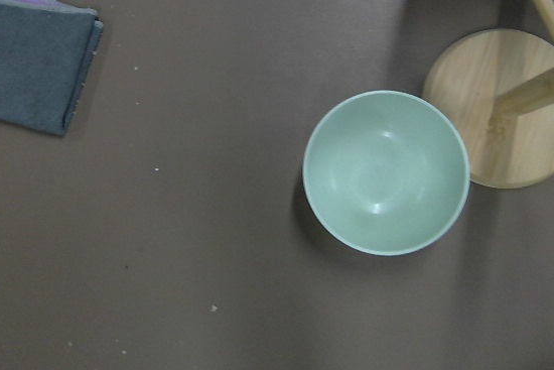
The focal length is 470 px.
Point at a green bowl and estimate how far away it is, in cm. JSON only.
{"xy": [387, 161], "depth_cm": 42.4}
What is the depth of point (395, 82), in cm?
44.8
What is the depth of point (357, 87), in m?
0.448
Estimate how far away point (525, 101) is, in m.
0.369
